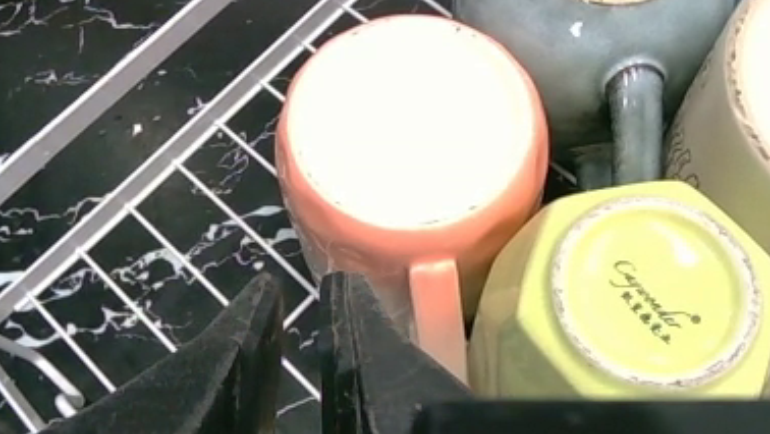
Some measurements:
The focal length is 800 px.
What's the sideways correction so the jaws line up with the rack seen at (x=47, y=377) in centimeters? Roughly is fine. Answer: 12 centimeters to the left
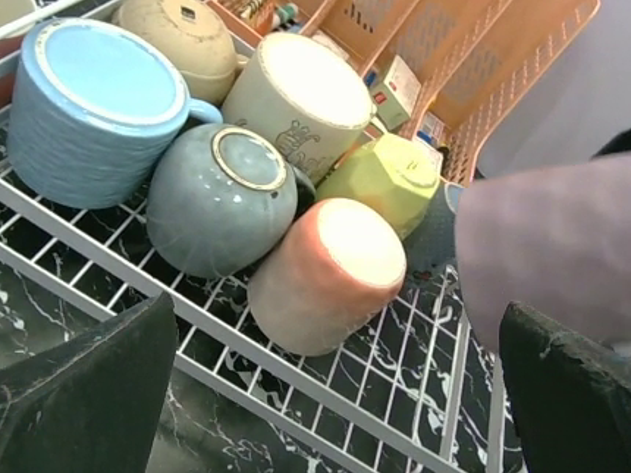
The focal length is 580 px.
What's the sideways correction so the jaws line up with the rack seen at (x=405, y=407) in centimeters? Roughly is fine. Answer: 6 centimeters to the right
